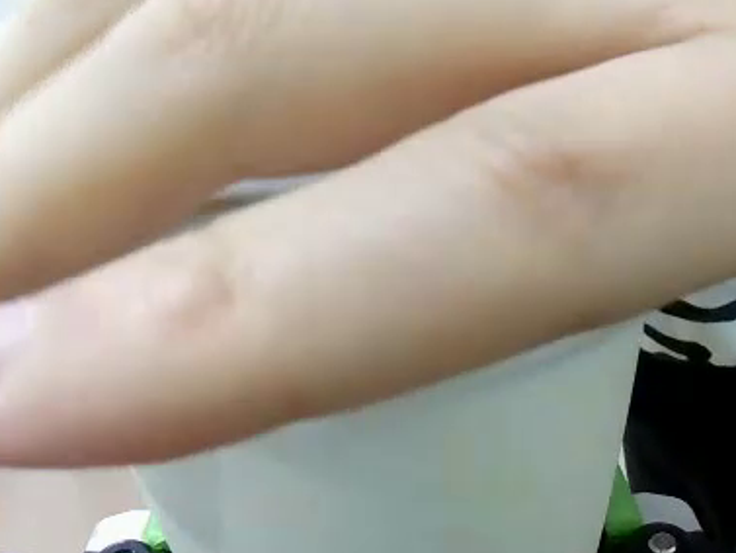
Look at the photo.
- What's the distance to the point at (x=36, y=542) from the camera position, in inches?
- 12.6 inches
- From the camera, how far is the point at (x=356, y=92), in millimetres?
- 66 millimetres
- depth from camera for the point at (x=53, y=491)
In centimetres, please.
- 35.9 centimetres
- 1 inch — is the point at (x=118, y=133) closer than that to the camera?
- No
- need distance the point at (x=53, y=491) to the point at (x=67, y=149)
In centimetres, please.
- 35.4 centimetres
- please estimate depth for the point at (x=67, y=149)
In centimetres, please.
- 6.5 centimetres
